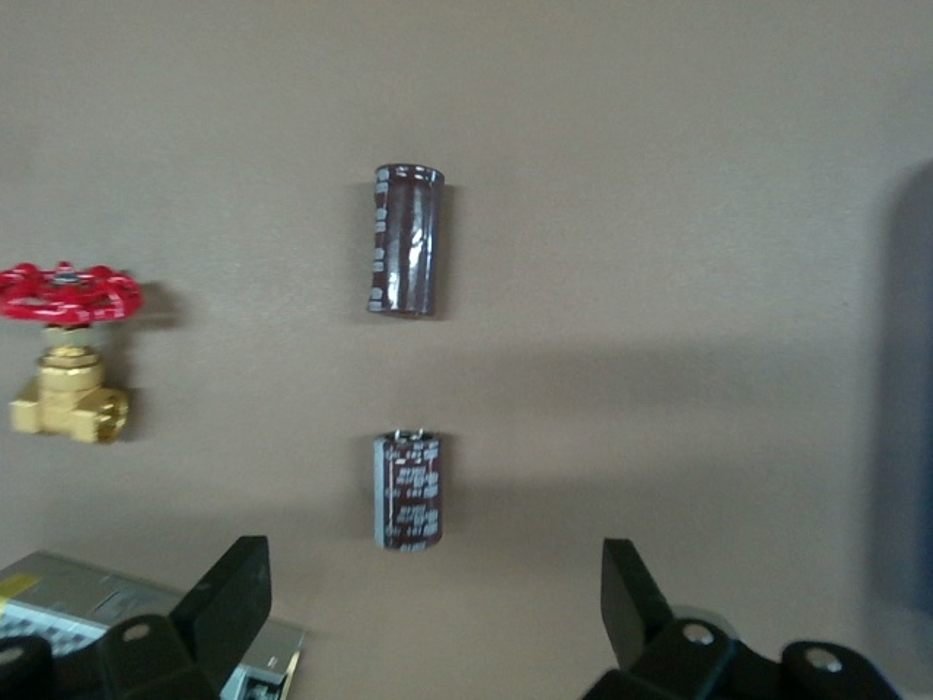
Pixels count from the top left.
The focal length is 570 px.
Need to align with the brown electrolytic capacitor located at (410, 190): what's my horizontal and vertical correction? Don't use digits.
Left fourteen millimetres; up one hundred twenty-three millimetres
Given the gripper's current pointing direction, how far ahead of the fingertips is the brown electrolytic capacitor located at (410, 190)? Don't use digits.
Seventy-six millimetres
